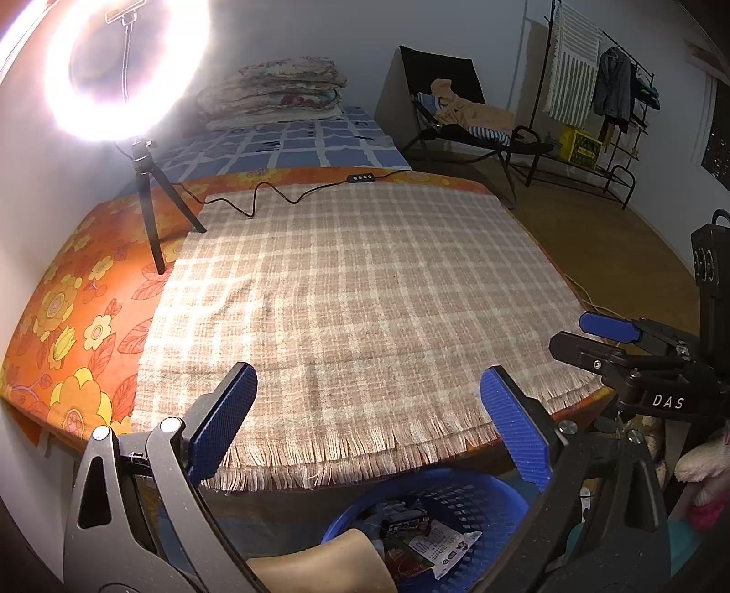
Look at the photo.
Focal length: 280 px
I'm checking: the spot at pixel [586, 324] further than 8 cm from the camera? yes
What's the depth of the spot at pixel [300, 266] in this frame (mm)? 383 mm
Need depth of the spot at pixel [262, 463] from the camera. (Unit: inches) 8.1 in
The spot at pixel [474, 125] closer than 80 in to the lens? yes
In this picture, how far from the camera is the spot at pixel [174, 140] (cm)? 98.7 cm
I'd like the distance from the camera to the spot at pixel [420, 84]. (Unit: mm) 1309 mm
